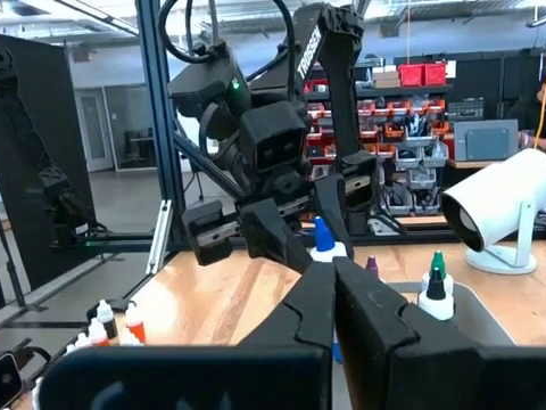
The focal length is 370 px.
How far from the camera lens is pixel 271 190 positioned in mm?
322

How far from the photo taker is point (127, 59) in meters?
4.354

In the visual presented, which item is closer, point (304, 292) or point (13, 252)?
point (304, 292)

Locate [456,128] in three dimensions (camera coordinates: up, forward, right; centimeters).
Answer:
(45.4, 210.5, 108.6)

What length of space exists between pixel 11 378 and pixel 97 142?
4.684 metres

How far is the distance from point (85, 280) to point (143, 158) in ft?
6.735

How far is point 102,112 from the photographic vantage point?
450.0 centimetres

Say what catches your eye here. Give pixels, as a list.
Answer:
- green-tipped bottle (438, 265)

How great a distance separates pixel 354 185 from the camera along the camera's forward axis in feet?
1.139

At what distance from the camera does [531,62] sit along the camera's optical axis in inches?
157.66

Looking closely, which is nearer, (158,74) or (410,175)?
(158,74)

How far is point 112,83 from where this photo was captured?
14.491 feet

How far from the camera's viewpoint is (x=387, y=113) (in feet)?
7.061

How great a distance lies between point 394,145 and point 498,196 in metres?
1.759

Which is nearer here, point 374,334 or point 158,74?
point 374,334

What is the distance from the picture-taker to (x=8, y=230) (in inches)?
92.84

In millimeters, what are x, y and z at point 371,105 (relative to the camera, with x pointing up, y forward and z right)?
(600, 2188, 595)

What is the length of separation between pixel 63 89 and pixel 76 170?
0.554 metres
